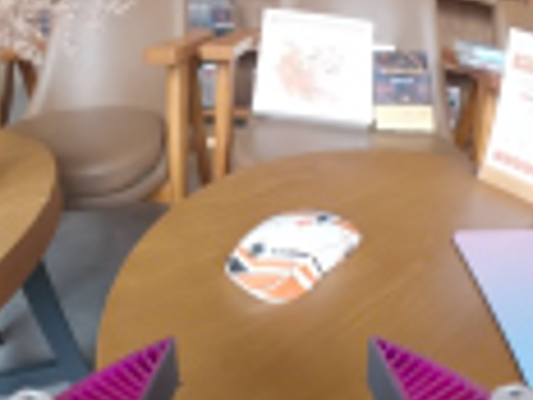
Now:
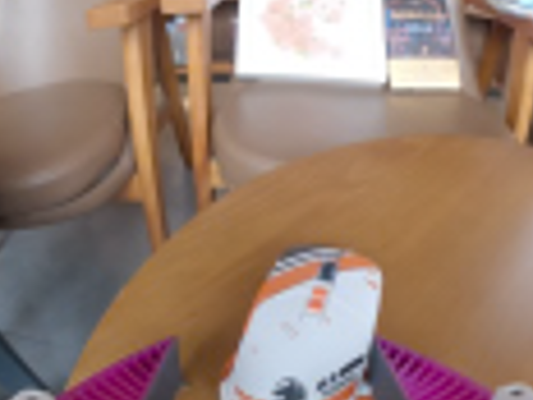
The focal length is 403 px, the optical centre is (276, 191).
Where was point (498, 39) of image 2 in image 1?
[474, 92]
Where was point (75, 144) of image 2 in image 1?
[124, 150]
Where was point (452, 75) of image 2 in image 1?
[426, 119]
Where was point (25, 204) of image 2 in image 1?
[81, 188]
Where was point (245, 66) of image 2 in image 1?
[260, 105]
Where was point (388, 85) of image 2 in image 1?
[374, 126]
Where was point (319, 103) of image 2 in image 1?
[315, 136]
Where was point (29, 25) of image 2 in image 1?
[84, 55]
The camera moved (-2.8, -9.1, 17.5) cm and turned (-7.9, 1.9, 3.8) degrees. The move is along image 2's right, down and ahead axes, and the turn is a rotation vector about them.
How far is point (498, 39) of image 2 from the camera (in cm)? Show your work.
Match in image 1: (474, 92)
Lens distortion: too large to triangulate
Depth ≈ 91.3 cm
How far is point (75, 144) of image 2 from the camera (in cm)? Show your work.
Match in image 1: (124, 150)
Lens distortion: too large to triangulate
Depth ≈ 56.3 cm
